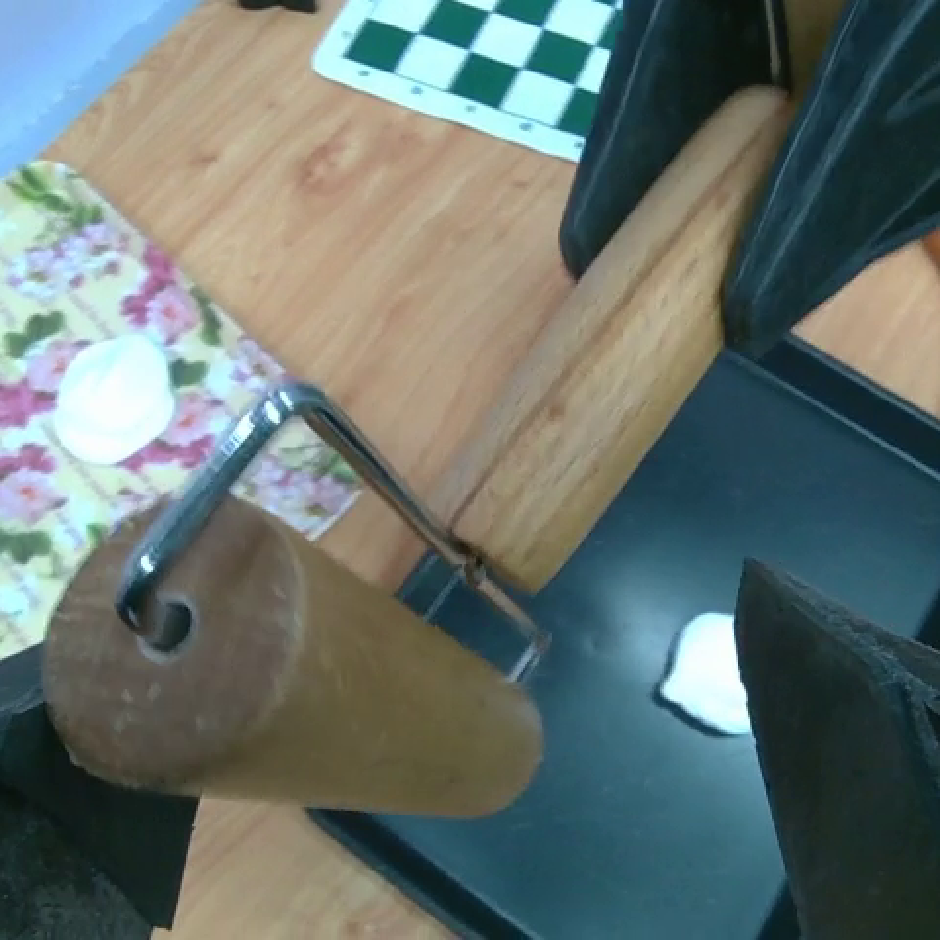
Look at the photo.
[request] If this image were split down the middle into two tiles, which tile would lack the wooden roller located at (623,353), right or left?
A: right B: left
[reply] B: left
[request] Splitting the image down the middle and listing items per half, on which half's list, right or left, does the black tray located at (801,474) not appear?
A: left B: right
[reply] A: left
